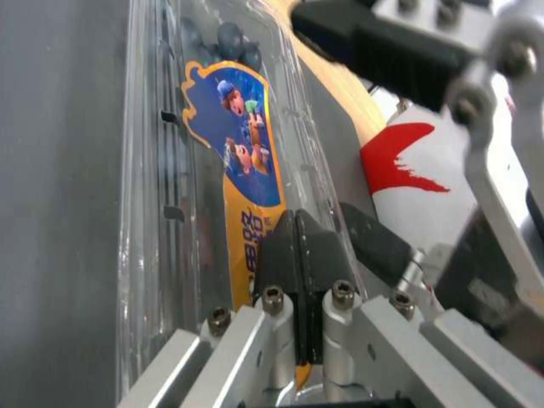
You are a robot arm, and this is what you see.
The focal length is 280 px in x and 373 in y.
The camera's distance to point 324,242 is greater than its distance to point 245,378 by 4cm.
Of point 396,362 and point 444,207, the one sitting further away is point 444,207.
A straight line from point 444,207 to point 245,378 would be 27cm long.
Looking at point 389,50 and point 342,122, the camera sits closer to point 389,50.
The range from the camera to point 448,355 is 7cm.
